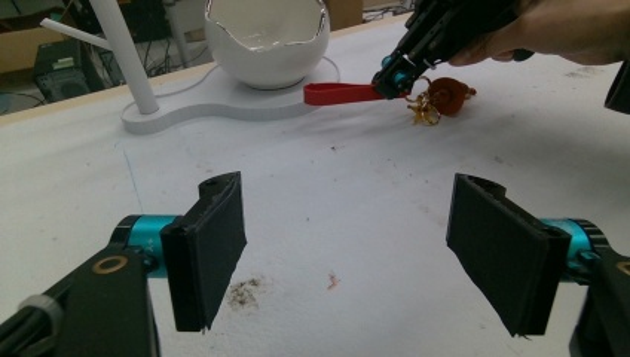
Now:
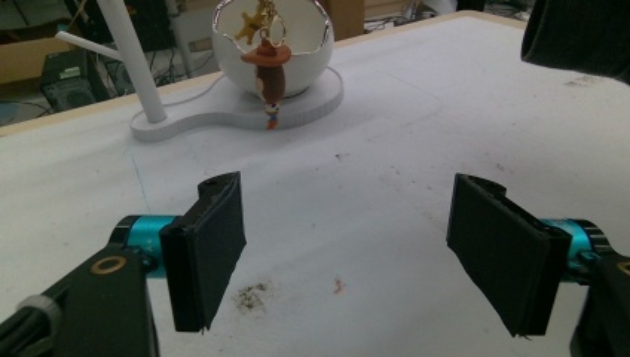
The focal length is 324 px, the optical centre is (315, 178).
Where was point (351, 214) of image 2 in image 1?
[346, 208]
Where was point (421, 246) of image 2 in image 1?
[417, 240]
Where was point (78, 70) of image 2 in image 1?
[71, 61]
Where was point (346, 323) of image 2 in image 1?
[340, 319]
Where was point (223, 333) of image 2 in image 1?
[215, 330]
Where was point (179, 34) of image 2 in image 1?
[174, 24]
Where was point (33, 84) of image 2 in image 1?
[26, 74]
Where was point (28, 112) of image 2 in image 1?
[23, 103]
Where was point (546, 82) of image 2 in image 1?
[546, 73]
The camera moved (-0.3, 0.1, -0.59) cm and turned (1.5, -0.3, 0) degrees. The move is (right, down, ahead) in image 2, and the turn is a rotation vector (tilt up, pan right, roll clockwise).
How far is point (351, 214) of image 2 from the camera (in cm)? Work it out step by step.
Same point in image 1: (346, 208)
Lens distortion: small
Without the rotation = (346, 208) rotated by (-1.5, 0.3, 0) degrees = (348, 217)
Disparity in x = 348 - 351 = -3 px, too small to triangulate
Depth by eye ≈ 25.8 cm
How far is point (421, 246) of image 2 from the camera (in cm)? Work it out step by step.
Same point in image 1: (417, 240)
Lens distortion: small
Without the rotation = (417, 240) rotated by (-1.5, 0.3, 0) degrees = (419, 249)
Disparity in y = 249 - 246 = 3 px, too small to triangulate
Depth by eye ≈ 23.1 cm
